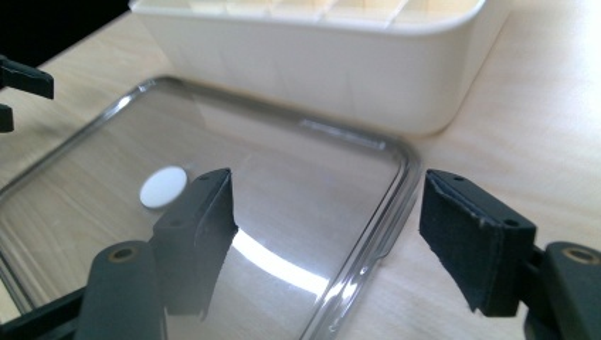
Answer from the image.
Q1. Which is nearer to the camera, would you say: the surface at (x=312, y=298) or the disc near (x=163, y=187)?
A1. The surface at (x=312, y=298)

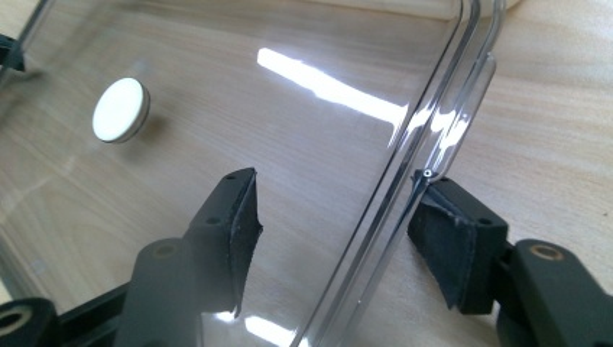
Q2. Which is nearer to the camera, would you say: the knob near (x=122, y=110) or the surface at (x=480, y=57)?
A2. The surface at (x=480, y=57)

